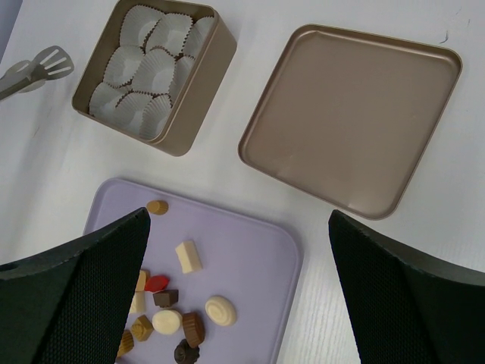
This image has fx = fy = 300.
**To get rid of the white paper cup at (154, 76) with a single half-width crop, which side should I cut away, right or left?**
Left.

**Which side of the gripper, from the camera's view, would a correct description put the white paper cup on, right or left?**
Left.

